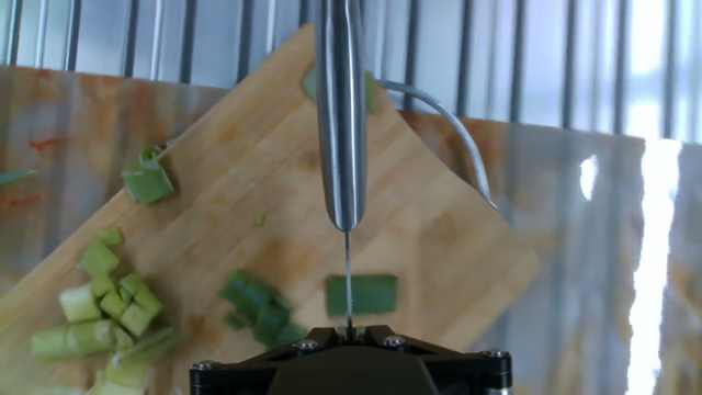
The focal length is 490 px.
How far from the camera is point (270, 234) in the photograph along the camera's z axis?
34.0 cm

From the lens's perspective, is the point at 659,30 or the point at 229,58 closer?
the point at 229,58

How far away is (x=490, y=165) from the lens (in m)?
0.367

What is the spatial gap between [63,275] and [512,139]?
1.080 ft

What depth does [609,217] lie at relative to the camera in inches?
14.70

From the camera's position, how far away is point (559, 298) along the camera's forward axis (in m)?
0.369

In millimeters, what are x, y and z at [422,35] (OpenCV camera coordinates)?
(50, -125, 368)

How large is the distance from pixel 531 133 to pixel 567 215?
0.220 feet

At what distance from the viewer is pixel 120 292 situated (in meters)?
0.324

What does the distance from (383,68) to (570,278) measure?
0.209m

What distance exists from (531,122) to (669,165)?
112mm

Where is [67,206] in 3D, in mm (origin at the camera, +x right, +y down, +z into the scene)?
(-198, 1, 343)

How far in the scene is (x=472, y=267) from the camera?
350mm

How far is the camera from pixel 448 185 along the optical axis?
0.353 meters

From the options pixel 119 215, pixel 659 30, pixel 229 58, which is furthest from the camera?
pixel 659 30

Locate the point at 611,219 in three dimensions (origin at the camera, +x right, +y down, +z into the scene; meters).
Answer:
(0.192, 0.011, 0.373)

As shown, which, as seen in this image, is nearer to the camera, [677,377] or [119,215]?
[119,215]

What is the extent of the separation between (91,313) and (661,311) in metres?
0.404

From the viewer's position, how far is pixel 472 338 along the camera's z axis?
1.136 ft

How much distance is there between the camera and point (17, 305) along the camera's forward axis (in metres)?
0.336

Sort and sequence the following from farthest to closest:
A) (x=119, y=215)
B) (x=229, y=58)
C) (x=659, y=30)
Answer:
(x=659, y=30), (x=229, y=58), (x=119, y=215)

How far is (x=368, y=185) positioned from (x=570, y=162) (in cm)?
15.6

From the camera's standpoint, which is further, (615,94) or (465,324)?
(615,94)
